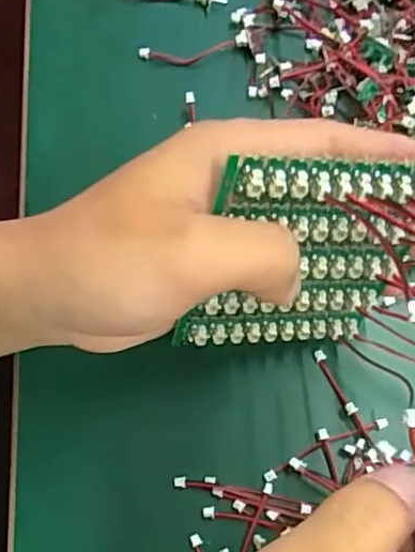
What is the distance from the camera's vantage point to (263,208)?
0.205m

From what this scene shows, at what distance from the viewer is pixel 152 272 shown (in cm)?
18.2

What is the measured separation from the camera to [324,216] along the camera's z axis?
0.214 m

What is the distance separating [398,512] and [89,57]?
0.303 meters

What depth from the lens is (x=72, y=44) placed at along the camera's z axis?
1.203ft

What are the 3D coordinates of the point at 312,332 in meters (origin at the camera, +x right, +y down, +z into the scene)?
(0.044, 0.025, 0.259)

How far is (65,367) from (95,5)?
0.199m

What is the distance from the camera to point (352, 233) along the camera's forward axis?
22.0 centimetres

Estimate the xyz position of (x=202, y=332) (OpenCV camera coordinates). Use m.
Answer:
(-0.002, 0.023, 0.240)

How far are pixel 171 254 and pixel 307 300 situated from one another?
0.078 m

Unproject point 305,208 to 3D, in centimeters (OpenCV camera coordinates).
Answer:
(3.2, -2.1, 21.0)

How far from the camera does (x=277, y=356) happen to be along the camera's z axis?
27.5 cm

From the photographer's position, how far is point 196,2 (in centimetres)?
35.6

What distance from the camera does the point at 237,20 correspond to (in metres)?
0.350

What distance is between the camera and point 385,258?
23.8 cm
